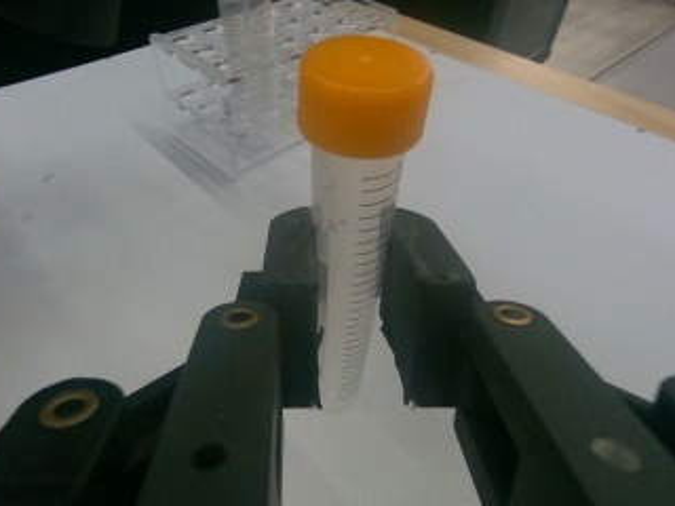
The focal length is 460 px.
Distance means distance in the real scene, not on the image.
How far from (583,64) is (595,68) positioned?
0.190 ft

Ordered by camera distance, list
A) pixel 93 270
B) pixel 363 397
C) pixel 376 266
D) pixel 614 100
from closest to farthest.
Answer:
pixel 376 266
pixel 363 397
pixel 93 270
pixel 614 100

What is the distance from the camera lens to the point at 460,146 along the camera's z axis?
1.133 ft

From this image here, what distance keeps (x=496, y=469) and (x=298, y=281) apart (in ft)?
0.13

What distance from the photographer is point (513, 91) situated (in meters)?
0.41

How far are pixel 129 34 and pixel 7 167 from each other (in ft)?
0.90

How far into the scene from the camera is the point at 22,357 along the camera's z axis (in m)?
0.21

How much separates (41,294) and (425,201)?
0.23 m

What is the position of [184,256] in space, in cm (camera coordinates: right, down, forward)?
(-8.7, 0.2, 25.5)

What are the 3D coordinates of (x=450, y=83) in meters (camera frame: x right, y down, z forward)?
(0.100, -0.152, 0.414)

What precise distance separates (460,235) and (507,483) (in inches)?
8.78

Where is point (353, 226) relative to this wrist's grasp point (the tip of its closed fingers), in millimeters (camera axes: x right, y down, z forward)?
(-1, -11, -32)

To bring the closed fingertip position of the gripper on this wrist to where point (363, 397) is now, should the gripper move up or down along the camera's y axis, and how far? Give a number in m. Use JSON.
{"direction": "down", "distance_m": 0.057}

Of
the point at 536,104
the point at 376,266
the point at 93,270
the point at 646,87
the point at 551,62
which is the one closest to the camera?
the point at 376,266

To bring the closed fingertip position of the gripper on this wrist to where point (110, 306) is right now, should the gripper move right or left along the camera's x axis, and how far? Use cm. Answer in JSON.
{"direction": "left", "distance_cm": 12.0}

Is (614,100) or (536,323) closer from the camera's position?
(536,323)

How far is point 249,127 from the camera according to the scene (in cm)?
29.5

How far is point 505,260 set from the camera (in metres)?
0.27

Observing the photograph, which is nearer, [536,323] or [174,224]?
[536,323]

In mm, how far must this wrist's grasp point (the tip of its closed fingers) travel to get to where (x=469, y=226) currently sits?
189

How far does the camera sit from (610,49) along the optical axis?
2200mm

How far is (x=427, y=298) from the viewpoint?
0.249 feet

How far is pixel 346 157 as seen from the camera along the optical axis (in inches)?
2.72

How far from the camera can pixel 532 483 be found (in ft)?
0.18

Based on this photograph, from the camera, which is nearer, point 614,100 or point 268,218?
point 268,218

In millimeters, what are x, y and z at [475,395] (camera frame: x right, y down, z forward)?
(22, 23, 76)

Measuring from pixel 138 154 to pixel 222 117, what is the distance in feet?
0.26
